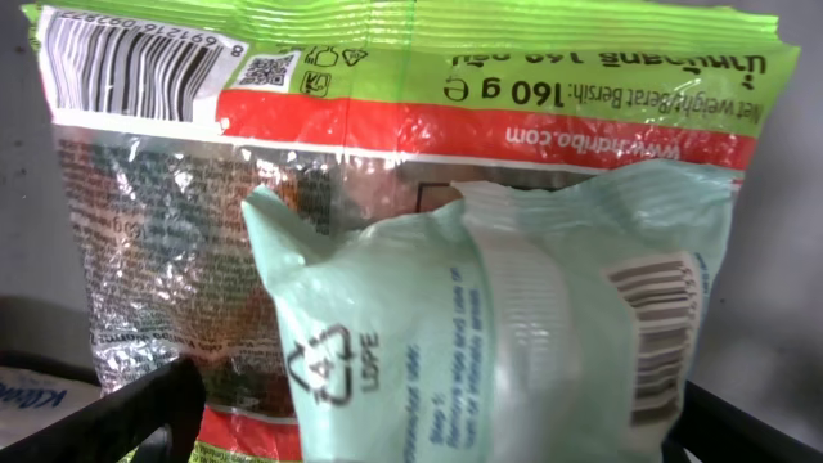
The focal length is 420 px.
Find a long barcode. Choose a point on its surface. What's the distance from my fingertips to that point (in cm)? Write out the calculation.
Where the fingertips would meet: at (408, 380), depth ~ 9.5 cm
Long barcode: at (656, 282), depth ~ 6.4 cm
Forward = object depth - fingertip depth = 6.4 - 9.5 = -3.1 cm
Right of the fingertips ~ 3.8 cm
Down from the fingertips ~ -2.6 cm
Distance = sqrt(forward**2 + right**2 + down**2) = sqrt((-3.1)**2 + 3.8**2 + (-2.6)**2) = 5.6 cm
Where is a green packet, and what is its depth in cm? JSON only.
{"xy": [490, 319], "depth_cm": 5.7}
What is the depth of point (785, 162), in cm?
9.5
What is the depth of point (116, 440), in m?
0.07
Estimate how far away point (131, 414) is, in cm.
7.2
